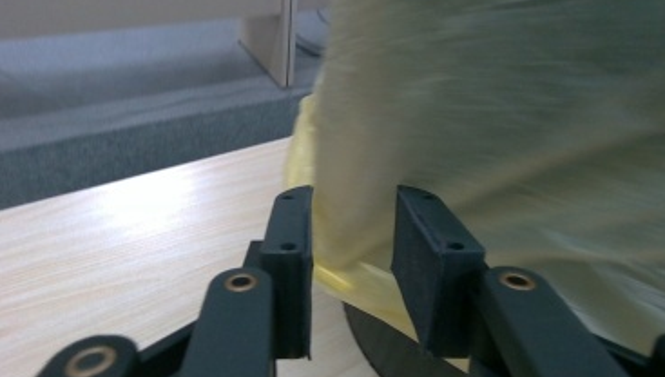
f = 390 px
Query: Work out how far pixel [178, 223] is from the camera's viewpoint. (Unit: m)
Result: ~0.31 meters
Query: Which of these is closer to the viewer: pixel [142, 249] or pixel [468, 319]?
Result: Pixel [468, 319]
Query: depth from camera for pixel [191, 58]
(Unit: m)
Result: ~1.86 meters
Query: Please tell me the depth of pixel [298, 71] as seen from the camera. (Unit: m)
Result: ~1.89 meters
